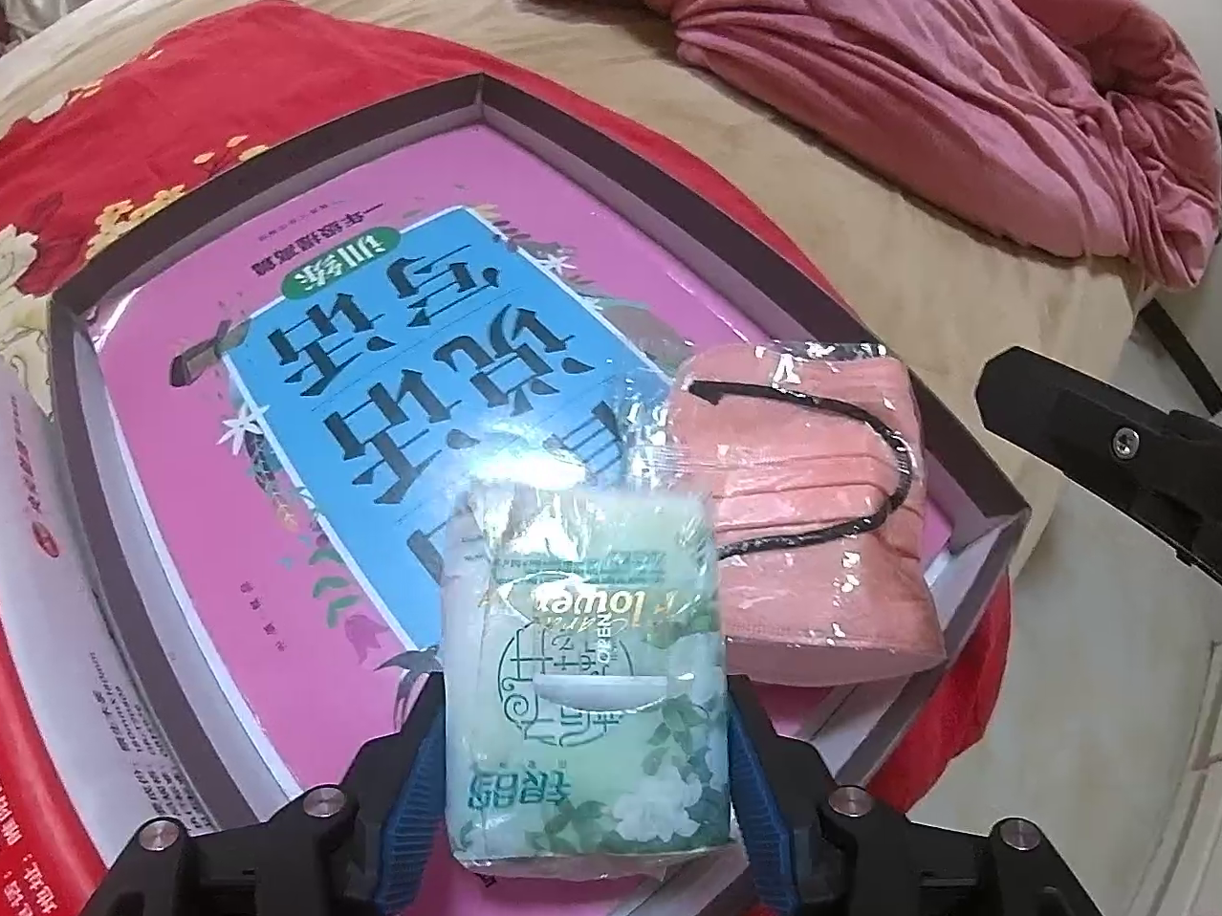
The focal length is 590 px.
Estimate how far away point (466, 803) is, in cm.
10.0
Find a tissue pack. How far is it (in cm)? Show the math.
Pixel: (587, 693)
Opposite edges: (445, 682), (723, 674)
Apparent size = sqrt((723 - 445)^2 + (682 - 674)^2) = 278 px
Physical size: about 5.2 cm
Distance from the camera = focal length * physical size / apparent size = 590 * 5.2 / 278 = 11.0 cm
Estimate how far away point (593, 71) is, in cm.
29.9
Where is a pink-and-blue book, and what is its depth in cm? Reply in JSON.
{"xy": [377, 378], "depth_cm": 17.6}
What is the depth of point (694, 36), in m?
0.289
